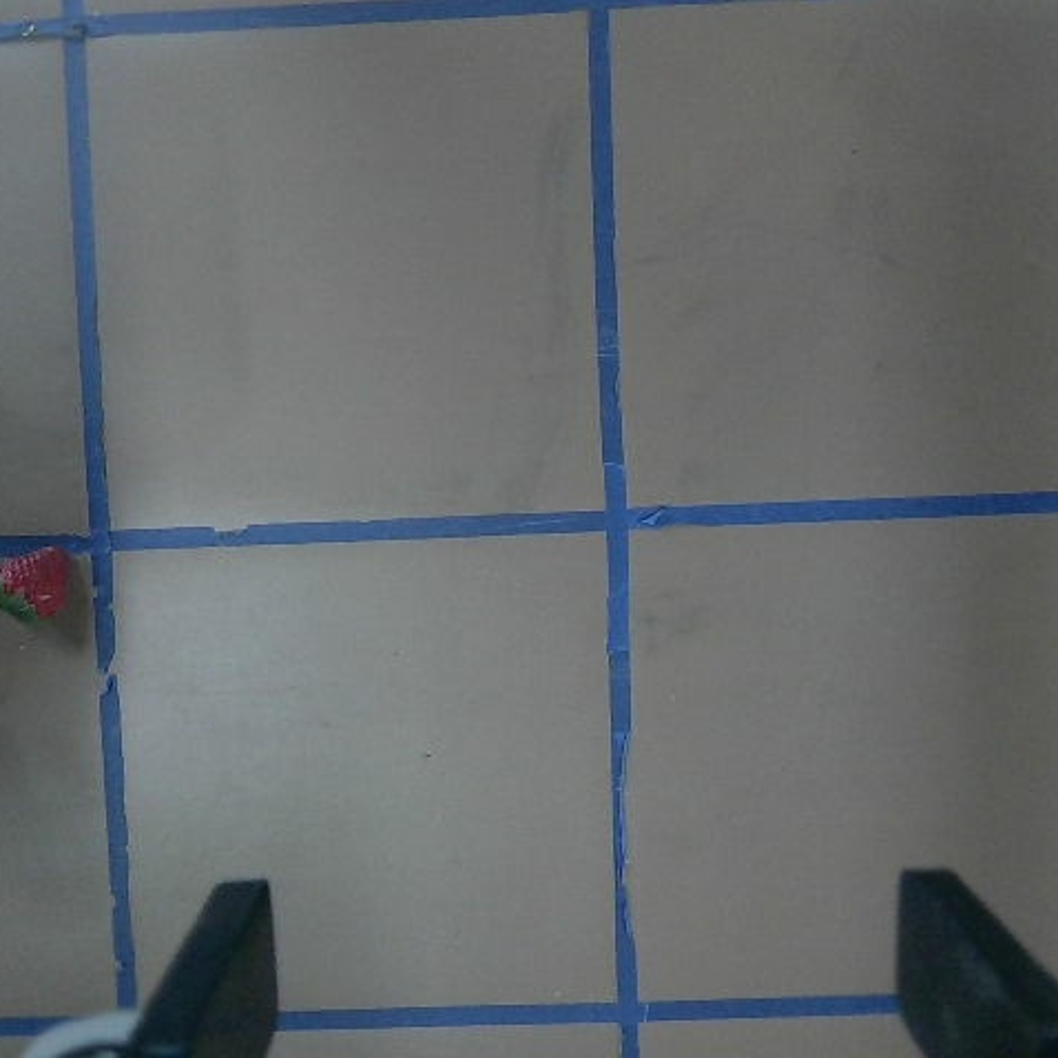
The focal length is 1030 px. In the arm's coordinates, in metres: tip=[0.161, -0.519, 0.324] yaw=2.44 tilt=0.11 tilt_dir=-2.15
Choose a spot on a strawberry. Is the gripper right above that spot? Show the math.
Strawberry: pixel (27, 583)
Going straight down, the gripper lands at: (544, 654)
Error right in the picture ≈ -0.230 m
Error up in the picture ≈ 0.040 m
Picture right, in the arm's axes = (cos(yaw), sin(yaw)) = (cos(2.44), sin(2.44)) = (-0.764, 0.645)
Picture up, in the arm's axes = (-sin(yaw), cos(yaw)) = (-0.645, -0.764)
Move = error right × picture right + error up × picture up = -0.230 × (-0.764, 0.645) + 0.040 × (-0.645, -0.764) = (0.150, -0.179) m
New position = tip + move = (0.161, -0.519) + (0.150, -0.179) = (0.311, -0.698) m
Distance to move = √(0.150² + (-0.179)²) = 0.234 m
Lined up (within 0.02 m)? 0.234 ≥ 0.02, so no
